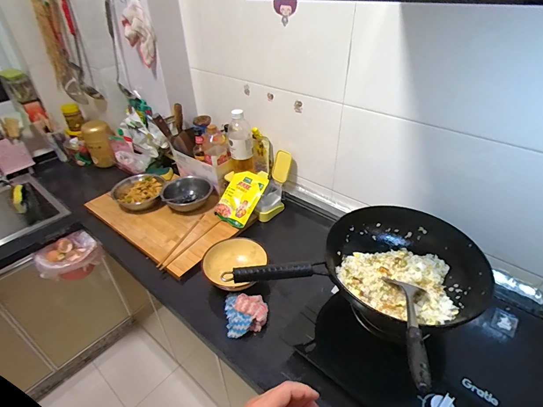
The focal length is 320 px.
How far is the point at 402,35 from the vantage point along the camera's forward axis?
710 mm

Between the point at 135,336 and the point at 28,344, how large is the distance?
414mm

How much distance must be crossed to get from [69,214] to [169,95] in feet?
1.857

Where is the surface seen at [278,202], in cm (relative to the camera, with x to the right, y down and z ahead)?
(2.5, -0.4, 107.9)

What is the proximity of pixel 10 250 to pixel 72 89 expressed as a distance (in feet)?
2.235

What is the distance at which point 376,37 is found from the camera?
2.459 ft

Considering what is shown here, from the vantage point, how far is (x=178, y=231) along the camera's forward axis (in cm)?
101.2

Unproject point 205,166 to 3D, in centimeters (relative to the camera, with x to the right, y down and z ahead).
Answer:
(-23.0, -13.0, 111.0)

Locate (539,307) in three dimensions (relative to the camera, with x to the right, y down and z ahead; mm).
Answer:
(631, 245, 748)

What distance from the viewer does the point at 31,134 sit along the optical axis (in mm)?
1404

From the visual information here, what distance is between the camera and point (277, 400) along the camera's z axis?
14.02 inches

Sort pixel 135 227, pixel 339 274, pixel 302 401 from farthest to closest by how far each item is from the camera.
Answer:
pixel 135 227 > pixel 339 274 > pixel 302 401

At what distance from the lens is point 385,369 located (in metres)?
0.693

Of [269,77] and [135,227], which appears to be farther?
[269,77]

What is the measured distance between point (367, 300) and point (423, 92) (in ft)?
1.699

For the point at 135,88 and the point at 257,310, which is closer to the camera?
the point at 257,310

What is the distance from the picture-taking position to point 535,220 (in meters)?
0.740

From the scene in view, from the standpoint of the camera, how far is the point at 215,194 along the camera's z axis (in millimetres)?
1103

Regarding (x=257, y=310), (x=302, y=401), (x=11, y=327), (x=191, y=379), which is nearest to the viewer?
(x=302, y=401)

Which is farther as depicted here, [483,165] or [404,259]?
[483,165]

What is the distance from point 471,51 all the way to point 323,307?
70.4 centimetres

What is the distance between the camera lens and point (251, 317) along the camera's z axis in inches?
29.67

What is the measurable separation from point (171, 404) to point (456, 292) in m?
1.247
